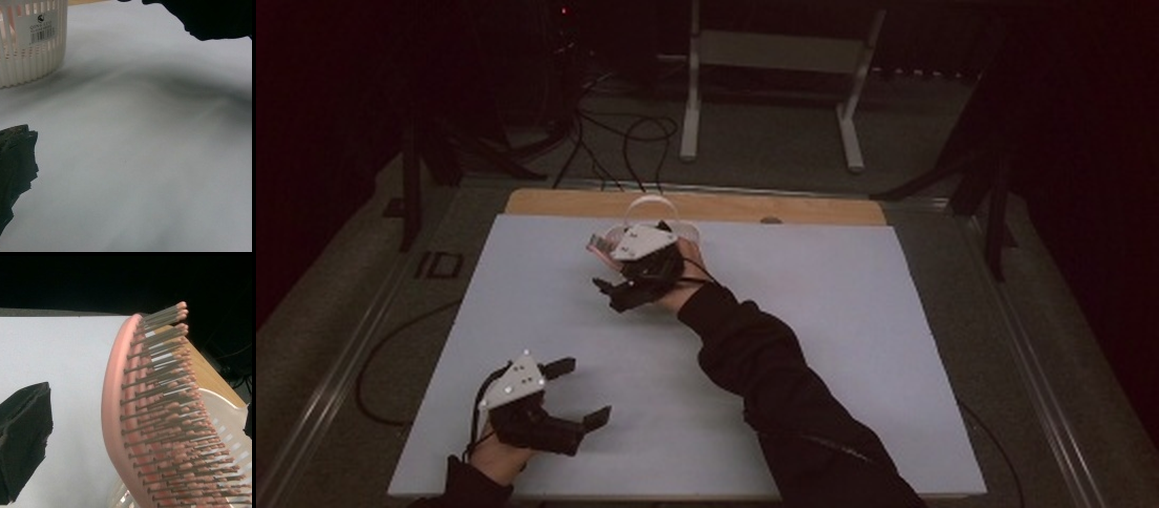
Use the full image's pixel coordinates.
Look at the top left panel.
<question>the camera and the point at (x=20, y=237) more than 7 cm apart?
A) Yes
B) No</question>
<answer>A) Yes</answer>
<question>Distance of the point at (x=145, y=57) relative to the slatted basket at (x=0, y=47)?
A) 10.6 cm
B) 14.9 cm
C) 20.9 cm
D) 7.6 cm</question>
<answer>C) 20.9 cm</answer>
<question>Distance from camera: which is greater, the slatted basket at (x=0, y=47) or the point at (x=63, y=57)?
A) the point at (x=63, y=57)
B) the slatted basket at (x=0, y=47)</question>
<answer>A) the point at (x=63, y=57)</answer>
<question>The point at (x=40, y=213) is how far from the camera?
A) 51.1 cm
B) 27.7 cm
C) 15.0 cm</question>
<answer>C) 15.0 cm</answer>
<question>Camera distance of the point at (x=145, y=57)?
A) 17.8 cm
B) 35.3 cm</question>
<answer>B) 35.3 cm</answer>
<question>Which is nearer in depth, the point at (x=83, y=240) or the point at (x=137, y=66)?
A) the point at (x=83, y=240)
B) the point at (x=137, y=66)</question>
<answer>A) the point at (x=83, y=240)</answer>
